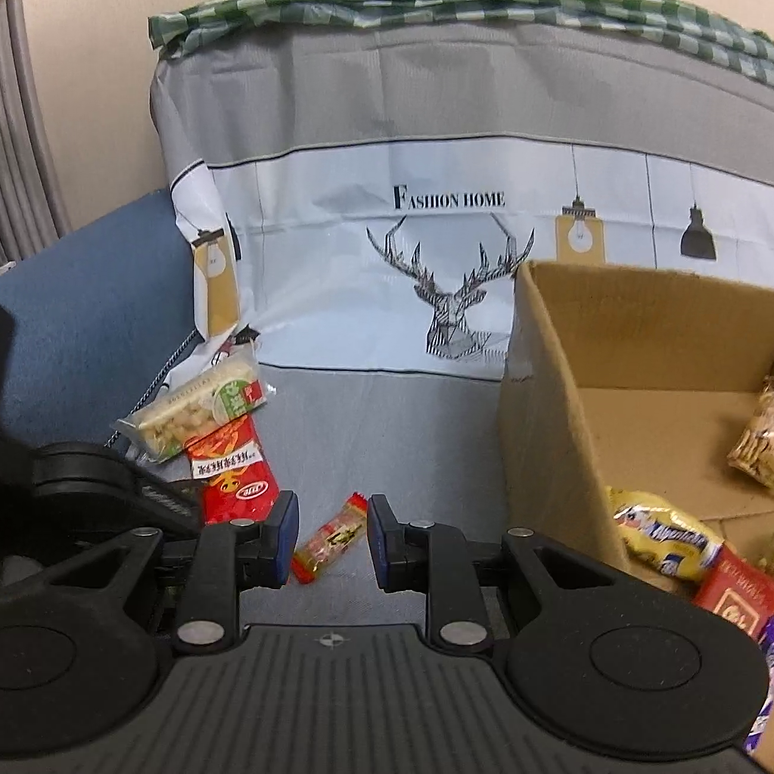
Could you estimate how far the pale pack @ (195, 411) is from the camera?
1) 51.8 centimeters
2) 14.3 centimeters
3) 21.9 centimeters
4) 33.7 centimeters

4

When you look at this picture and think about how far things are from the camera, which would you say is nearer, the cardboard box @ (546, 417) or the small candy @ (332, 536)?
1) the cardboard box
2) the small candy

1

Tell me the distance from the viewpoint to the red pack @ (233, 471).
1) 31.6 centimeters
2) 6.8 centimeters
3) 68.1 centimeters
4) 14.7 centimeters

1

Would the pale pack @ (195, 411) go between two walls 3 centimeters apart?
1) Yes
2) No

2

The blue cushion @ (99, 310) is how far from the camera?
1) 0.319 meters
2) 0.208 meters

1

